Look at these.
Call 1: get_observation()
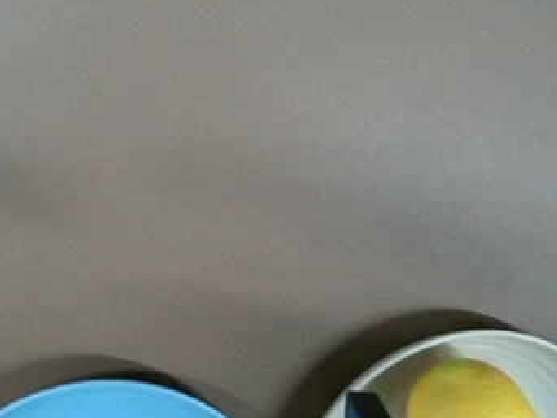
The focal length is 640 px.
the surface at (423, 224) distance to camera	35.9 cm
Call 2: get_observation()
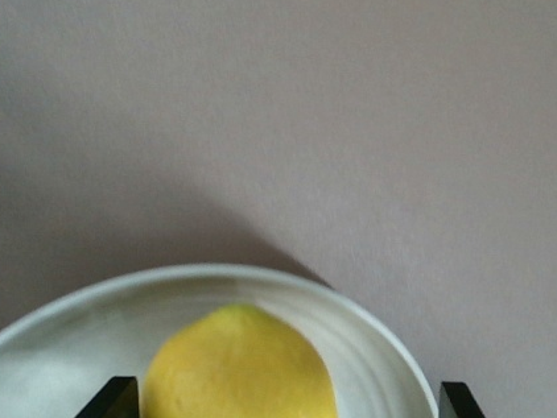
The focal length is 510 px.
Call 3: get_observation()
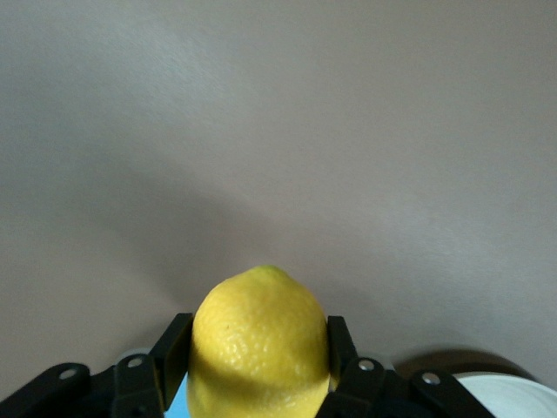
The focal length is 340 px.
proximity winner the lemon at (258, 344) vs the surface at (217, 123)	The lemon at (258, 344)
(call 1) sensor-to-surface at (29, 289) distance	31.9 cm
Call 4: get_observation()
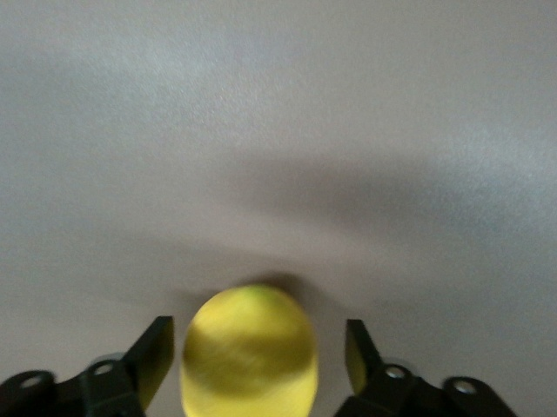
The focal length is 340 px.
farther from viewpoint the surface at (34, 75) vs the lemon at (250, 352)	The surface at (34, 75)
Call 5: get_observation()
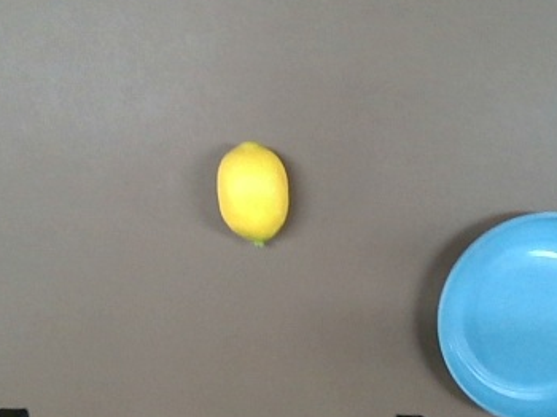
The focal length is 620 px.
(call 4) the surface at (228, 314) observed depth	14.2 cm
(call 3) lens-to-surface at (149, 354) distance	12.0 cm
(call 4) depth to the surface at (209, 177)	17.4 cm
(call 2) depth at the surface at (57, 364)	17.3 cm
